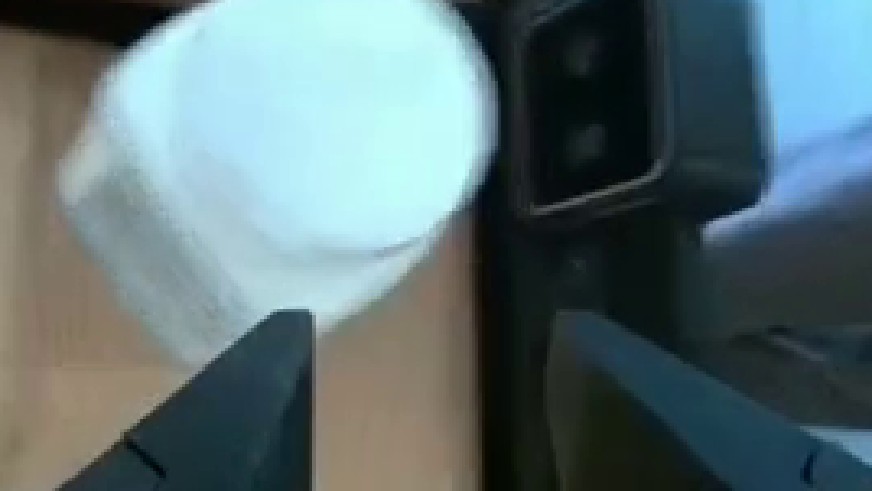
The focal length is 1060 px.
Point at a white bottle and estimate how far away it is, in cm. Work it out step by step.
Pixel: (274, 160)
Opposite edges: (195, 8), (376, 294)
Span in the image = √((376 − 195)² + (294 − 8)²) = 338 px
Actual span ≈ 4.6 cm
Depth = focal length × actual span ÷ span in the image = 1060 × 4.6 ÷ 338 = 14.4 cm
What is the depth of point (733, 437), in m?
0.08
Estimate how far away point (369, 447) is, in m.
0.22
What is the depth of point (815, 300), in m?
0.78
